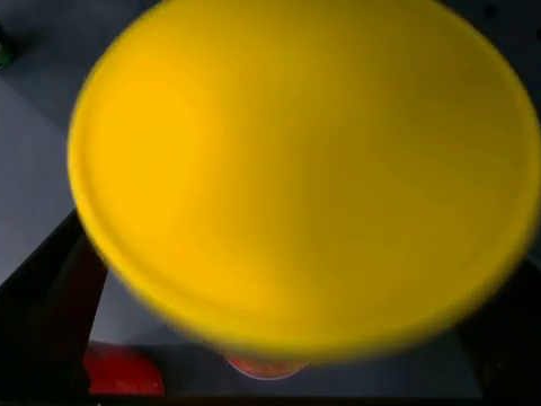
Report the depth value at the point at (38, 25).

0.362 m

Is the point at (100, 31) or the point at (32, 122) the nearer one?

The point at (32, 122)

Find the real distance, not the image one, between the point at (38, 25) and the point at (32, 122).

0.130 m

If you measured straight from the point at (100, 31) to the point at (81, 77) with a ruler, what would you get?

0.070 m

Compute the depth of the point at (81, 77) in camera coordinates.

0.329 m

Camera-to-point at (14, 206) range?

0.269 m

